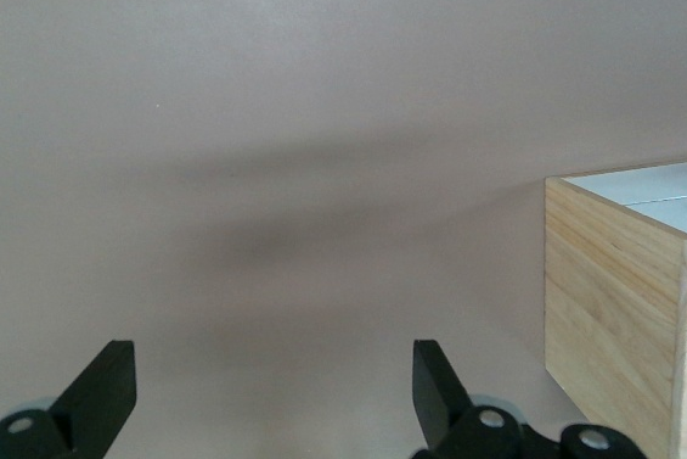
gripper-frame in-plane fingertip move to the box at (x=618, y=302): Right by 30.7 centimeters / down by 8.6 centimeters
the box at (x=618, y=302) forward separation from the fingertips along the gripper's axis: 27.3 centimeters
